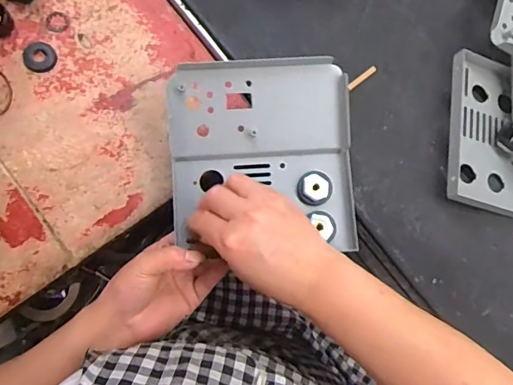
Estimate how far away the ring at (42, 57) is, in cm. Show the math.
Opposite edges: (22, 57), (57, 57)
Actual size ≈ 3.5 cm
Apparent size = 57 - 22 = 35 px
Focal length ≈ 470 px
Distance = focal length * actual size / apparent size = 470 * 3.5 / 35 = 47.0 cm
